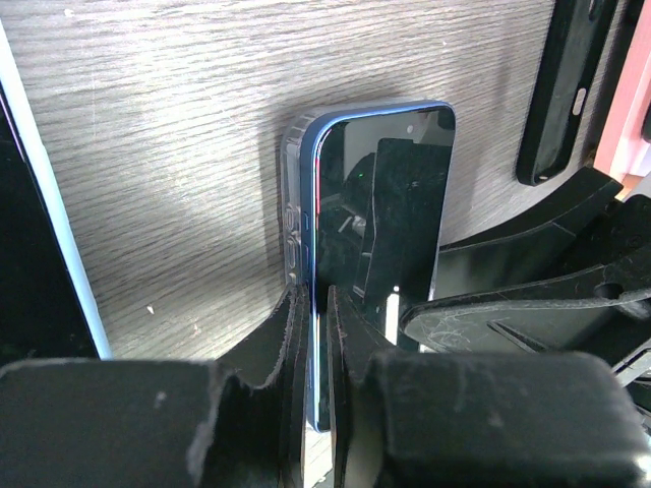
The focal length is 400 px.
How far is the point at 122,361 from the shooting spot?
35mm

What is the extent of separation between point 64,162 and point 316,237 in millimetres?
73

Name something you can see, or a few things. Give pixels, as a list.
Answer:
- clear phone case (293,193)

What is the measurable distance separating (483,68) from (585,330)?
136 millimetres

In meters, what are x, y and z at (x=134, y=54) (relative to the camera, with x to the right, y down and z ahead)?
(-0.045, -0.045, 0.093)

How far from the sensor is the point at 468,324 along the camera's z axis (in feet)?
0.538

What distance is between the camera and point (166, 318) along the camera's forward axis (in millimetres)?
126

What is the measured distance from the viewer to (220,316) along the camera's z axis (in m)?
0.141

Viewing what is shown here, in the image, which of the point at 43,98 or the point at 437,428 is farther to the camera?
the point at 43,98

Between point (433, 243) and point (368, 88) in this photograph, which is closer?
point (368, 88)

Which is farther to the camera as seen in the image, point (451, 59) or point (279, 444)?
point (451, 59)

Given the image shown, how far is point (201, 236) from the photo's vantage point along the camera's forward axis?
12.4cm

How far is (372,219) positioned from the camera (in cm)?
14.7

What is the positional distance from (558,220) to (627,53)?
0.938 feet

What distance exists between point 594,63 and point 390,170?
0.859 ft

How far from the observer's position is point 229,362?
7.9cm

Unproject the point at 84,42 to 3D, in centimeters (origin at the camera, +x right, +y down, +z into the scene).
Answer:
(-5.3, -4.4, 8.6)

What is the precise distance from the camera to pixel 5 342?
0.086m
